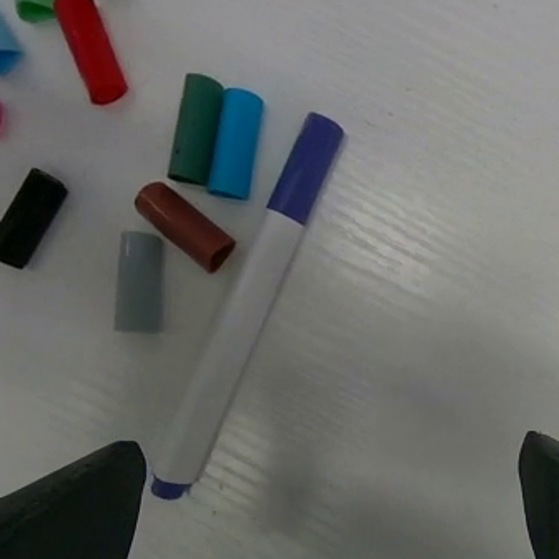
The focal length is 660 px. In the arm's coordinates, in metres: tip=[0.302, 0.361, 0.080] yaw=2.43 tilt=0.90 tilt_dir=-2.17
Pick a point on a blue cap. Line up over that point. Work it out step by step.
Blue cap: pixel (313, 152)
Spot straight below the gripper: (358, 437)
Error right in the image ≈ -0.010 m
Error up in the image ≈ 0.082 m
Image right, in the arm's axes = (cos(yaw), sin(yaw)) = (cos(2.43), sin(2.43)) = (-0.757, 0.653)
Image up, in the arm's axes = (-sin(yaw), cos(yaw)) = (-0.653, -0.757)
Move = error right × image right + error up × image up = -0.010 × (-0.757, 0.653) + 0.082 × (-0.653, -0.757) = (-0.046, -0.069) m
New position = tip + move = (0.302, 0.361) + (-0.046, -0.069) = (0.256, 0.292) m
Length of the move = √((-0.046)² + (-0.069)²) = 0.083 m
Lined up already (within 0.02 m)? 0.083 ≥ 0.02, so no
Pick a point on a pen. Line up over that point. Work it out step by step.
Pen: pixel (185, 448)
Spot straight below the gripper: (358, 437)
Error right in the image ≈ -0.053 m
Error up in the image ≈ -0.002 m
Image right, in the arm's axes = (cos(yaw), sin(yaw)) = (cos(2.43), sin(2.43)) = (-0.757, 0.653)
Image up, in the arm's axes = (-sin(yaw), cos(yaw)) = (-0.653, -0.757)
Move = error right × image right + error up × image up = -0.053 × (-0.757, 0.653) + (-0.002) × (-0.653, -0.757) = (0.041, -0.033) m
New position = tip + move = (0.302, 0.361) + (0.041, -0.033) = (0.343, 0.328) m
Length of the move = √(0.041² + (-0.033)²) = 0.053 m
Lined up already (within 0.02 m)? 0.053 ≥ 0.02, so no
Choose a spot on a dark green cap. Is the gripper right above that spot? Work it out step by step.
Dark green cap: pixel (203, 93)
Spot straight below the gripper: (358, 437)
Error right in the image ≈ -0.042 m
Error up in the image ≈ 0.100 m
Image right, in the arm's axes = (cos(yaw), sin(yaw)) = (cos(2.43), sin(2.43)) = (-0.757, 0.653)
Image up, in the arm's axes = (-sin(yaw), cos(yaw)) = (-0.653, -0.757)
Move = error right × image right + error up × image up = -0.042 × (-0.757, 0.653) + 0.100 × (-0.653, -0.757) = (-0.034, -0.103) m
New position = tip + move = (0.302, 0.361) + (-0.034, -0.103) = (0.268, 0.258) m
Length of the move = √((-0.034)² + (-0.103)²) = 0.108 m
Lined up (within 0.02 m)? 0.108 ≥ 0.02, so no
